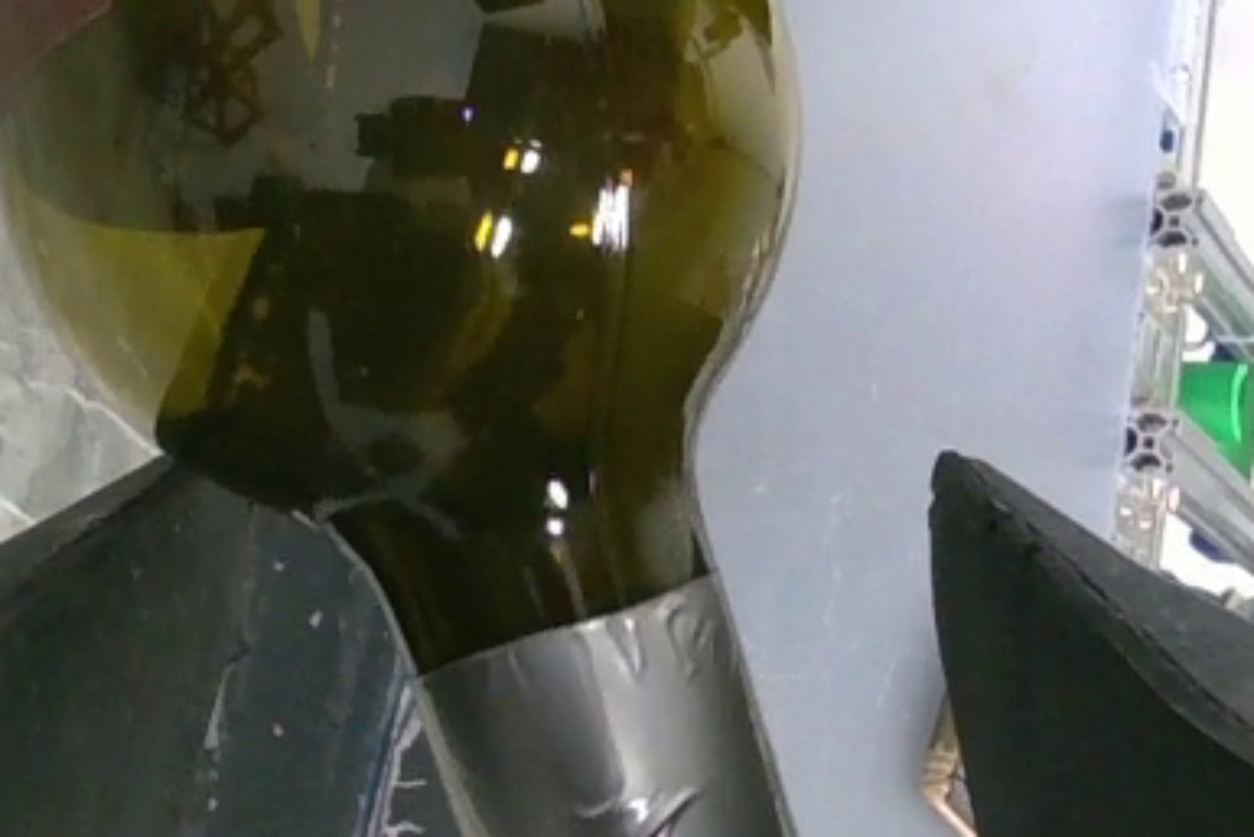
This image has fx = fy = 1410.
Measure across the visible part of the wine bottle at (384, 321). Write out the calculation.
True size ≈ 5.7 cm
Opposite edges: (113, 391), (782, 219)
Apparent size = √((782 − 113)² + (391 − 219)²) = 691 px
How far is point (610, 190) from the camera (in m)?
0.108
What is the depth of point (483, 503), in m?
0.109
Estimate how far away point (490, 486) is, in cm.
10.9
